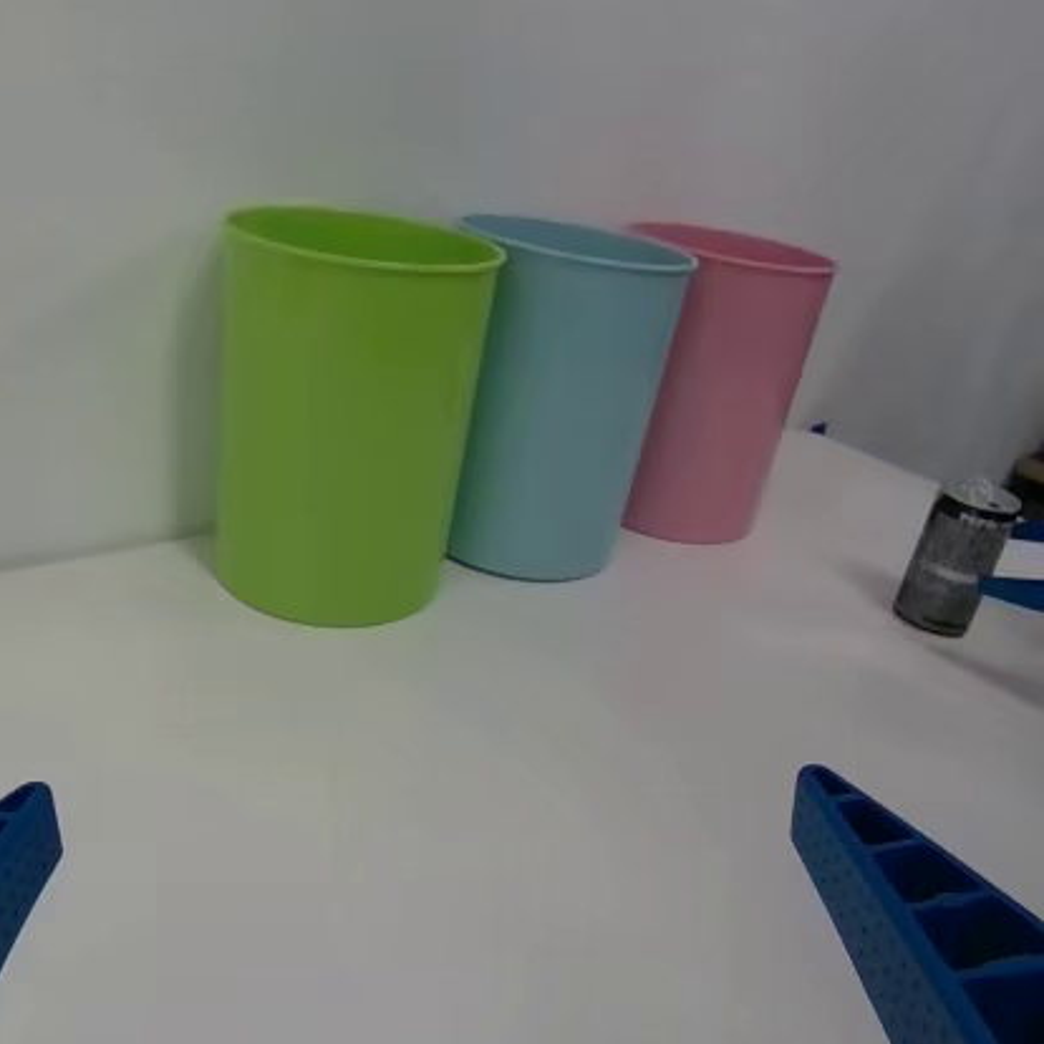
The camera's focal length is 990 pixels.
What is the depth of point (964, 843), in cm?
47.7
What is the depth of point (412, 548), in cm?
57.3
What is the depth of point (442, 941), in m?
0.384
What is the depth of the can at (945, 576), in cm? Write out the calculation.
True size: about 10.8 cm
Edge pixels: (922, 629), (988, 481)
Size in the image = sqrt((988 - 922)^2 + (629 - 481)^2) = 162 px
Distance from the camera = focal length * true size / size in the image = 990 * 10.8 / 162 = 66.0 cm
